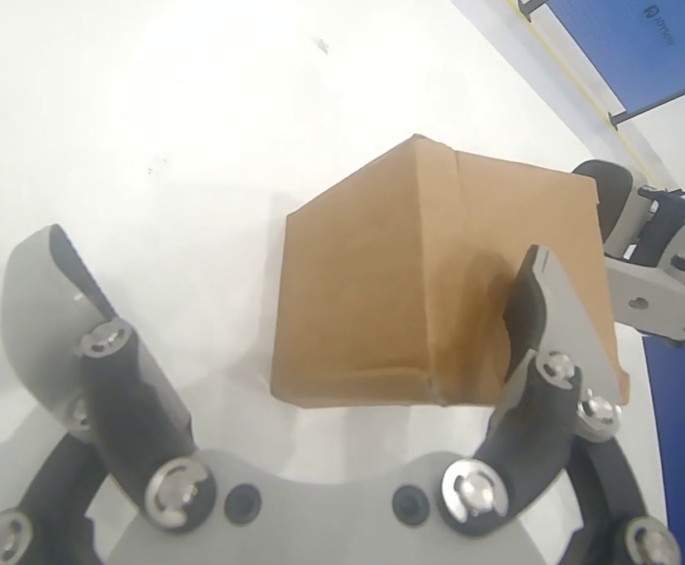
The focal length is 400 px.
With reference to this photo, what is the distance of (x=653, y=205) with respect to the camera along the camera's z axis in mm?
215

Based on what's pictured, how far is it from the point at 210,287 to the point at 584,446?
0.123m

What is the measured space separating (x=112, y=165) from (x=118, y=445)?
0.346 feet

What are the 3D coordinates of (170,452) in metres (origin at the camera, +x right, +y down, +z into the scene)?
(-0.030, 0.029, 0.071)

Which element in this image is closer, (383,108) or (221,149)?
(221,149)

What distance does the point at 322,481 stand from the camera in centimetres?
16.3

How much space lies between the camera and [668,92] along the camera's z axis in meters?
2.924

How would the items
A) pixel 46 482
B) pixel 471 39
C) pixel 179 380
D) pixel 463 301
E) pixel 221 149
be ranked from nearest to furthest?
pixel 46 482, pixel 463 301, pixel 179 380, pixel 221 149, pixel 471 39

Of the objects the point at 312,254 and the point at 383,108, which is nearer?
the point at 312,254

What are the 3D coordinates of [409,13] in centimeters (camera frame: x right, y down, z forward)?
(5.5, -21.5, 29.3)

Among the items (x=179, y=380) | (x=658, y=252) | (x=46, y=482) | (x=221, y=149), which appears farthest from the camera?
(x=658, y=252)

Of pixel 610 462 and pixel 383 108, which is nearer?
pixel 610 462

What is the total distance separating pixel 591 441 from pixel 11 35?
20.4 centimetres

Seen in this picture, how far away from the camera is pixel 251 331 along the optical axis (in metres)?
0.158

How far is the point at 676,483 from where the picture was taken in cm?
45.3

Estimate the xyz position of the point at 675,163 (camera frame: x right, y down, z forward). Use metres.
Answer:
(3.097, -1.085, 3.518)

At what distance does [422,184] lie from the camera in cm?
11.5

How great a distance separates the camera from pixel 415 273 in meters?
0.110

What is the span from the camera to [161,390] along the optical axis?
0.080 meters

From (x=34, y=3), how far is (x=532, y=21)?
3503 mm

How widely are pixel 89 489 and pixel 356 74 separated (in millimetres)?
237

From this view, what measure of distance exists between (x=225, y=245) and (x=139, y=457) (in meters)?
0.100

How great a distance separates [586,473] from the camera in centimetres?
8.2
